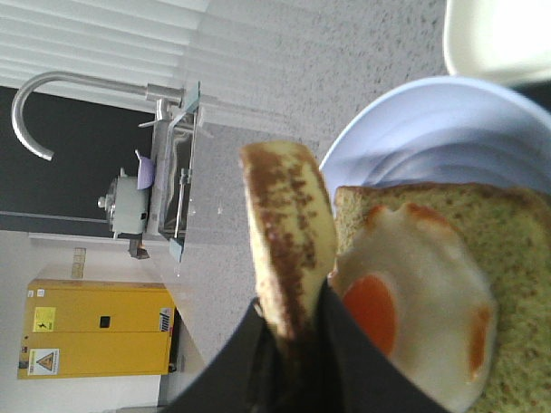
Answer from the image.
Would it be a mistake to describe the fried egg seen at (410, 281) as being to the left of the bread seen at (517, 230) in this photo? -> no
If the bread seen at (517, 230) stays put and the fried egg seen at (410, 281) is nudged so they separate, which way is the fried egg seen at (410, 281) nudged, left or right, as the camera sees it? -> left
